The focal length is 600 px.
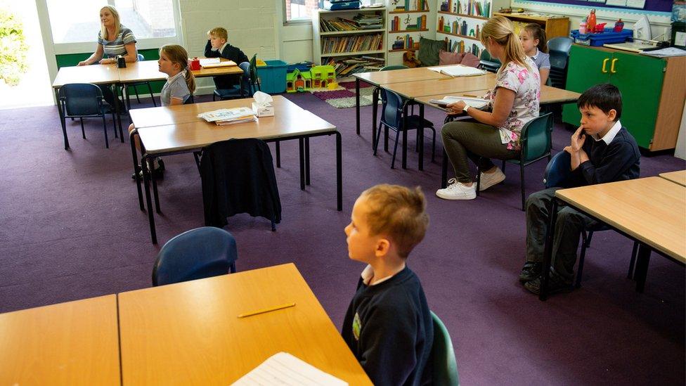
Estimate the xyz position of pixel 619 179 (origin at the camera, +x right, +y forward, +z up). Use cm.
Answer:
(142, 307, 7)

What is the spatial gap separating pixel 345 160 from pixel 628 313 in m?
2.87

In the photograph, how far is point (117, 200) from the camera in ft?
14.9

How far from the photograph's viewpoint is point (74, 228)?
408 centimetres

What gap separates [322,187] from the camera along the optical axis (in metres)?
4.76

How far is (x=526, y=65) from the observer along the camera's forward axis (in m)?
4.11

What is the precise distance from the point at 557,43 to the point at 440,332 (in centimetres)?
539

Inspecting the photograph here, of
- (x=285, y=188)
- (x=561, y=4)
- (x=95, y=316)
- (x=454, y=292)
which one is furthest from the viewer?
(x=561, y=4)

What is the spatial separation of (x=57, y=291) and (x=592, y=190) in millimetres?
2841

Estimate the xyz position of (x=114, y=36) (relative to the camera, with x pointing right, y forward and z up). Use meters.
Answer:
(-2.51, 6.53, 1.71)

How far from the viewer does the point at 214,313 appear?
6.15 feet

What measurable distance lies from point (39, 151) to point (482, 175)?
4.18m

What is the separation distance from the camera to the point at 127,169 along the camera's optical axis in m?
5.25

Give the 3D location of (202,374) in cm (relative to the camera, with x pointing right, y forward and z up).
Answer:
(-37, 159, -48)

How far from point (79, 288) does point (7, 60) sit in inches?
245

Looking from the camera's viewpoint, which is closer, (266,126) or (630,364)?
(630,364)

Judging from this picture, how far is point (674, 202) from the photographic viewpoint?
8.71 ft

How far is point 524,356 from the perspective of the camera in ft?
8.94

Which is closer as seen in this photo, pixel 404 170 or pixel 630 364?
pixel 630 364

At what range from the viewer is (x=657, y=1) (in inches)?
215

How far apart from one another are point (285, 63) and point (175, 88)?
11.7 feet

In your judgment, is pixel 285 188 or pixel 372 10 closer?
pixel 285 188

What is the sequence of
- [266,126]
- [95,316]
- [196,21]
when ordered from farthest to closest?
1. [196,21]
2. [266,126]
3. [95,316]
